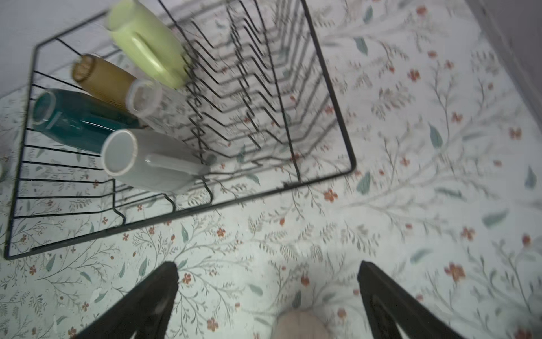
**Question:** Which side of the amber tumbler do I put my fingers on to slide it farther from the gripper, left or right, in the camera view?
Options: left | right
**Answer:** right

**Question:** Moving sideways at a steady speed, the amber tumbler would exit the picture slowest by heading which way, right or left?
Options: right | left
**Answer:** right

